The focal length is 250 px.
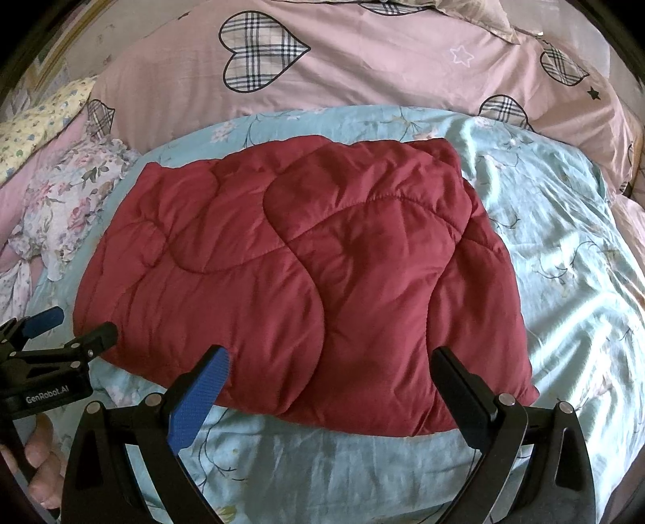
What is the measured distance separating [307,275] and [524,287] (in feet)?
0.789

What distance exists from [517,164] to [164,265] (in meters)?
0.596

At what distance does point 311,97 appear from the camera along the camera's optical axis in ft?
1.472

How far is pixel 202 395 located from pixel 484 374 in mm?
148

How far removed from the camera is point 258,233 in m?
0.185

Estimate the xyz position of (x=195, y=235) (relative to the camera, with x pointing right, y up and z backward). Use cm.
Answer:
(-11.6, 3.6, -19.6)

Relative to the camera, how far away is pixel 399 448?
0.151 meters

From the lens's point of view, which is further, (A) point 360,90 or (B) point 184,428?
(A) point 360,90

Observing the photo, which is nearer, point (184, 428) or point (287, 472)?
point (184, 428)

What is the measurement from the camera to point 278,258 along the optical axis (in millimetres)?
172

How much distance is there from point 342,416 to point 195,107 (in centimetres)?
66.6

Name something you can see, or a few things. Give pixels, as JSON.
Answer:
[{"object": "blue sheet", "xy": [564, 249]}]

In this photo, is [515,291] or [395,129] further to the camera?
[395,129]

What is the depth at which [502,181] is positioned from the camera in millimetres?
322

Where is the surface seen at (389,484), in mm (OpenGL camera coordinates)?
(47, -158, -134)

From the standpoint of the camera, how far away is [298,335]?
14.2cm

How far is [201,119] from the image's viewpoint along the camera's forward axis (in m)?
0.470

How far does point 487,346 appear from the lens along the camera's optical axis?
0.410 feet
